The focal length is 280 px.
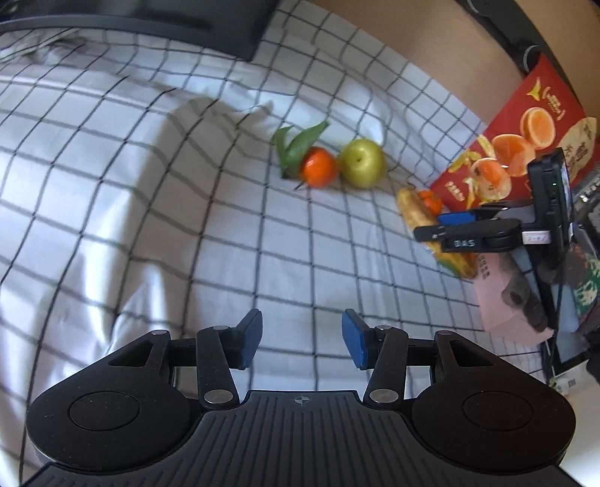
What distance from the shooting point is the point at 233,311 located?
0.600 feet

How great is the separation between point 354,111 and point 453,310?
0.291 m

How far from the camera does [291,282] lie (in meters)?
0.218

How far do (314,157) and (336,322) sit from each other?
0.157 m

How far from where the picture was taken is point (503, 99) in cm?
35.7

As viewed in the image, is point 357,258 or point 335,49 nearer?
point 357,258

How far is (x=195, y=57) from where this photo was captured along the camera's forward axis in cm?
28.1

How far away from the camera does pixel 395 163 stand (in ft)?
1.314

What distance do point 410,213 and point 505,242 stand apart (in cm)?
15.1

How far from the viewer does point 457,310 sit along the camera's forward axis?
11.95 inches

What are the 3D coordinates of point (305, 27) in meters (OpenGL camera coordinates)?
(0.008, 0.303, -0.300)

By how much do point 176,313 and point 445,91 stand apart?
479mm

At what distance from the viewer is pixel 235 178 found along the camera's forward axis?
253 mm

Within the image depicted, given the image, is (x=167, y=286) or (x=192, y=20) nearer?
(x=167, y=286)

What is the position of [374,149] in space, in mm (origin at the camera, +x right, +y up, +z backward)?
(86, 113, -304)

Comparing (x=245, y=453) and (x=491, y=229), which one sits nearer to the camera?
(x=245, y=453)

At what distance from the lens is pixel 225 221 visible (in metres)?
0.222

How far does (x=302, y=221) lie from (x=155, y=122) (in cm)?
15.9

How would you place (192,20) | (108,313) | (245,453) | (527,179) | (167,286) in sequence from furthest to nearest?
(527,179), (192,20), (167,286), (108,313), (245,453)

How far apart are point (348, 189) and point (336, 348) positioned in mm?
197

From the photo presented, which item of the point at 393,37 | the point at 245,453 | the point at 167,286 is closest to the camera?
the point at 245,453

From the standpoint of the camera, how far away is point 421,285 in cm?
29.5

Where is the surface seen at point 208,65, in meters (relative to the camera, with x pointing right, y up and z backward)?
(-0.116, 0.231, -0.289)
